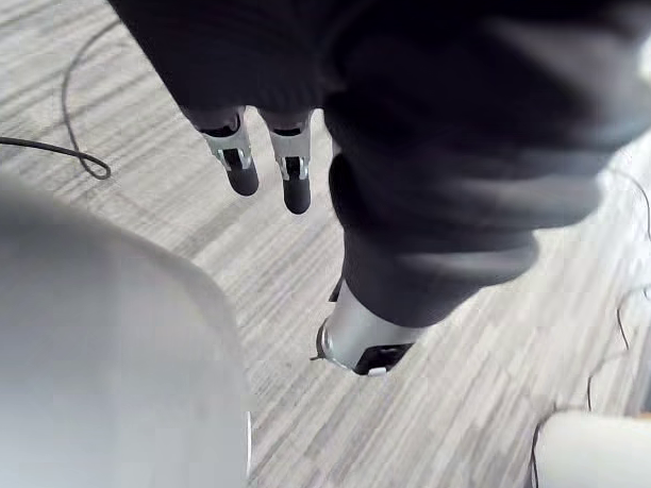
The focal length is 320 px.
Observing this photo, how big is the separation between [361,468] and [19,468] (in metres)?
0.718

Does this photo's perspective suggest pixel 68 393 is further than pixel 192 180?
No

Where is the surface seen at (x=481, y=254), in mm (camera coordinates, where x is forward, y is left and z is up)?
(64, -32, -2)

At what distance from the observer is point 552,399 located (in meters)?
0.935

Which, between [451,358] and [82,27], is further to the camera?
[451,358]

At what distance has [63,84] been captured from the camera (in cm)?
54.9

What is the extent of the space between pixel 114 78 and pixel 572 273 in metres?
1.340

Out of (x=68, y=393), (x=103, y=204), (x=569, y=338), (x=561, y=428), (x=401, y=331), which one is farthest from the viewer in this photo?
(x=569, y=338)

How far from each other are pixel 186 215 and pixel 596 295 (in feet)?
4.312

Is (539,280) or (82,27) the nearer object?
(82,27)

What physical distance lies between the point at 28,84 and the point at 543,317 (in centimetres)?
131.4

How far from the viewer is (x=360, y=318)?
9.7cm

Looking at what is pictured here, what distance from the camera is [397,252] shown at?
0.228 feet

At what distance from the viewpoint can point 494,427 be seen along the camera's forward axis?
0.833 meters

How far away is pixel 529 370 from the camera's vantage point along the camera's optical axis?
0.913 m

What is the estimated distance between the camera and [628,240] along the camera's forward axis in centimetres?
123.6

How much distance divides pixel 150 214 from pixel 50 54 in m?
0.297

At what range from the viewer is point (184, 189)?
604 mm

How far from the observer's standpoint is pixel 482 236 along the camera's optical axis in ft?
0.196

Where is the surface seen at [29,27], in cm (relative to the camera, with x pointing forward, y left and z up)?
(53.3, 47.9, 35.1)

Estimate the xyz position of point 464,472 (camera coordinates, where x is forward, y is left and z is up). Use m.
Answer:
(0.774, -0.343, -0.565)

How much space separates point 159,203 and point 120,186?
0.063 m

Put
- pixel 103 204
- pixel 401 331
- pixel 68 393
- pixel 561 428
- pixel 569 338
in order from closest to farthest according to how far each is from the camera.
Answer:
pixel 401 331 < pixel 68 393 < pixel 103 204 < pixel 561 428 < pixel 569 338
